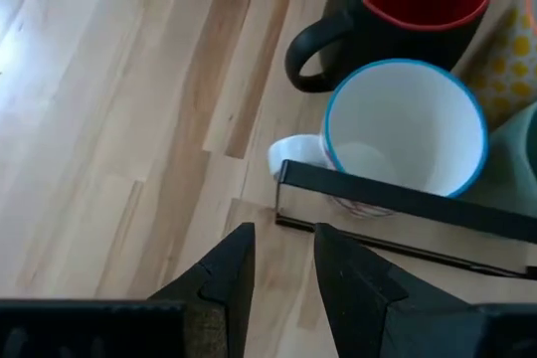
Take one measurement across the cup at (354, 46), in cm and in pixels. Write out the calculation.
Real size ≈ 11.4 cm
Edge pixels: (289, 46), (466, 46)
Size in the image = 466 - 289 = 177 px
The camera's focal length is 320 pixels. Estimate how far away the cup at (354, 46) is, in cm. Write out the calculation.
Depth = focal length · real size / size in the image = 320 · 11.4 / 177 = 20.6 cm
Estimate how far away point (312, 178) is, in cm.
13.2
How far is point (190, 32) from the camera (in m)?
0.367
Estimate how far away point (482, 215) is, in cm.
12.7
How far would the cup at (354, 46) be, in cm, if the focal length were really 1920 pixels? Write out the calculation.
Depth = focal length · real size / size in the image = 1920 · 11.4 / 177 = 123.7 cm
